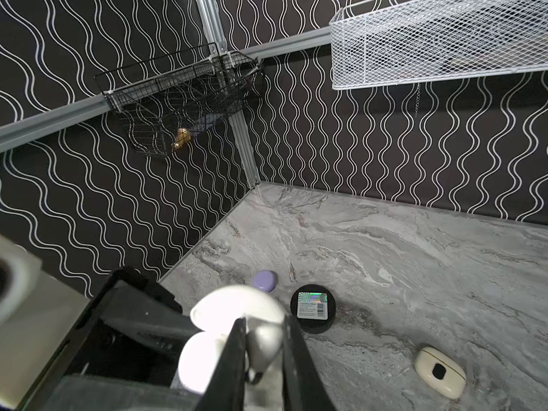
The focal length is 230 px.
[request] Hey, which is nearer the camera, point (x=319, y=381) or point (x=390, y=77)?
[reply] point (x=319, y=381)
[request] Which one is more in the foreground, point (x=120, y=238) or point (x=294, y=139)?
[reply] point (x=120, y=238)
[request] What is the depth value of point (x=288, y=122) in mm? Leave out the unit.
[reply] 719
[request] Between point (x=235, y=143) and point (x=405, y=353), which is at greater depth?
[reply] point (x=235, y=143)
